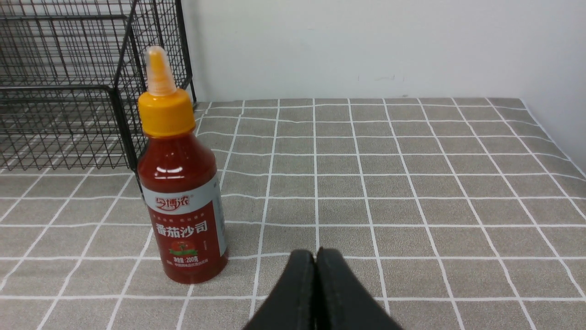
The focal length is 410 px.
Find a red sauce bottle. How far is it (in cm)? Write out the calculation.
Position in the image: (177, 170)
Edge pixels: (138, 174), (213, 155)
Apparent size = sqrt((213 - 138)^2 + (174 - 155)^2) = 77 px
Physical size: about 5.1 cm
Depth = focal length * physical size / apparent size = 410 * 5.1 / 77 = 27.2 cm
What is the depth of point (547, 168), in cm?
45.4
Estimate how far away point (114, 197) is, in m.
0.413
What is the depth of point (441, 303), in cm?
31.1
